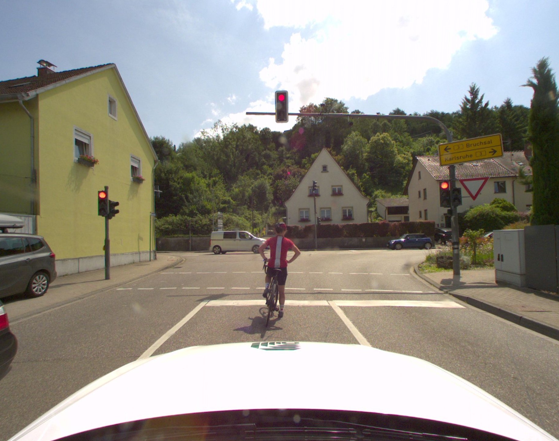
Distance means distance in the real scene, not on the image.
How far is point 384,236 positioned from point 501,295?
24092mm

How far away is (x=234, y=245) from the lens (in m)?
23.5

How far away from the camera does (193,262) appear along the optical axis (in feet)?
54.5

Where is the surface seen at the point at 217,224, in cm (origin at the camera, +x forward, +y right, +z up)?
(3453, -739, -52)

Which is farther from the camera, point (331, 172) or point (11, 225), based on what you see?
point (331, 172)

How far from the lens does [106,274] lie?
401 inches

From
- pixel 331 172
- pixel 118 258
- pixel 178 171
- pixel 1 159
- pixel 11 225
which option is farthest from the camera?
pixel 178 171

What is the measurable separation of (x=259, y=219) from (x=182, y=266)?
3526cm

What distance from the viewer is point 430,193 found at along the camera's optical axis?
37140 mm

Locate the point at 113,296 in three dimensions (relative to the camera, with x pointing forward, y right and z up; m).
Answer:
(7.65, -4.42, -2.00)

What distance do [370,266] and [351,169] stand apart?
64.0 m

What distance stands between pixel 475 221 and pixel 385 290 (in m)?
28.0

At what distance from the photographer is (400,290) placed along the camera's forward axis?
753 cm

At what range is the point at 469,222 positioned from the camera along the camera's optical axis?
3157 cm

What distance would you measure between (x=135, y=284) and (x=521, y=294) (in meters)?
10.2

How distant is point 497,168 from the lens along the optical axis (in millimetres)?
35569

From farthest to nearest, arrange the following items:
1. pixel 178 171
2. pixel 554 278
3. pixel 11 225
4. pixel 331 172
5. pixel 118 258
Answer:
pixel 178 171
pixel 331 172
pixel 118 258
pixel 11 225
pixel 554 278

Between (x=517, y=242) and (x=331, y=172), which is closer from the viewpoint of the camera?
(x=517, y=242)

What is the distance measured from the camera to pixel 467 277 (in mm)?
9125

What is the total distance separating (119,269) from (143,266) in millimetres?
1167

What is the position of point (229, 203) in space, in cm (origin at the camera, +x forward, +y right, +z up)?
(4581, -782, 259)

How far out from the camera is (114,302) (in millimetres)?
6717
